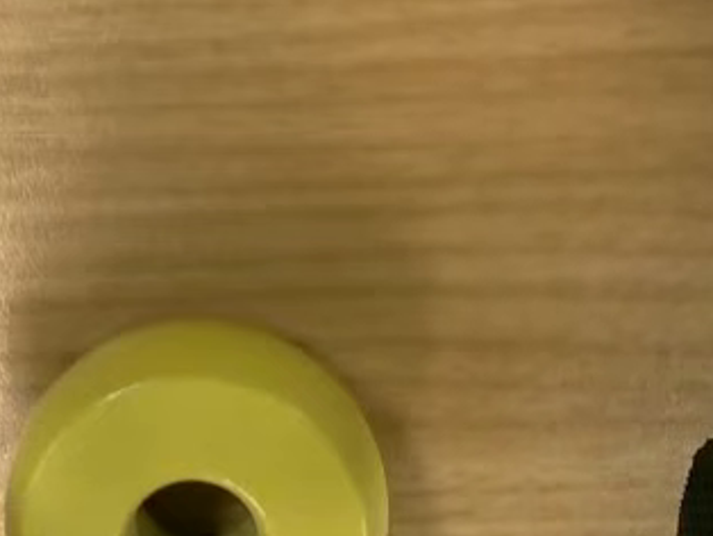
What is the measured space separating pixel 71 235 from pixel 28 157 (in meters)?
0.012

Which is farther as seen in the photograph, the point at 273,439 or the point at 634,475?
the point at 634,475

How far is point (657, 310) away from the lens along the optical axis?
13.0 cm

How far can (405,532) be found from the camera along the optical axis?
0.133 metres

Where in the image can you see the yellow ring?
(194,423)

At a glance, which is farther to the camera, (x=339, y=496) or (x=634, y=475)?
(x=634, y=475)

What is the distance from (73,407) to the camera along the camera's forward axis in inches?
4.14

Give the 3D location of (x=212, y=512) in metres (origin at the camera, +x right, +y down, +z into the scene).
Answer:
(-0.020, 0.033, 0.122)

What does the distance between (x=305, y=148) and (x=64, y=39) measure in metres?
0.036

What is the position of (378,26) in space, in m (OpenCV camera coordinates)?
(0.003, -0.033, 0.118)

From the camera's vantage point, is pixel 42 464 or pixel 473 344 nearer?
pixel 42 464

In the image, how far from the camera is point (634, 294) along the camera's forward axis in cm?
12.9

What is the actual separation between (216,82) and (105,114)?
0.016m

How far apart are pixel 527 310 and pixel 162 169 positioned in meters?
0.055

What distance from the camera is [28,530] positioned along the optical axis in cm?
10.6

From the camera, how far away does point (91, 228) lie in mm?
119

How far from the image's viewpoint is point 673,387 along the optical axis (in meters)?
0.133

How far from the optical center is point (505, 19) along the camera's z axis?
0.393 feet
